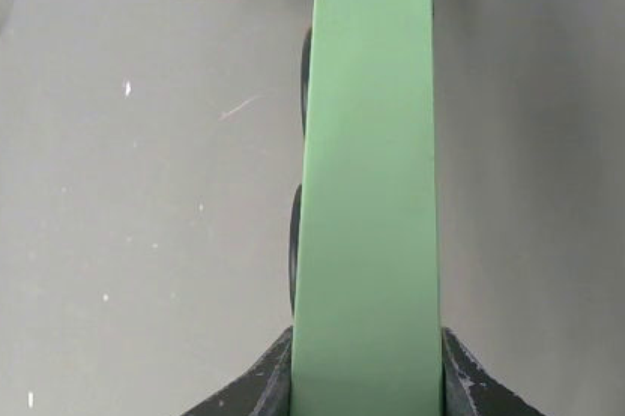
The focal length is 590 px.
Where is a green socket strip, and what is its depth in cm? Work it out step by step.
Location: (365, 195)
Edge pixels: (298, 255), (437, 255)
Size in the image = 437 - 298 = 139 px
Real size: about 2.7 cm
Depth = focal length * real size / size in the image = 590 * 2.7 / 139 = 11.5 cm
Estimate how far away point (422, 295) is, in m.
0.113
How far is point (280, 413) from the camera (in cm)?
10.0
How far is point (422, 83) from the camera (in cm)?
12.9
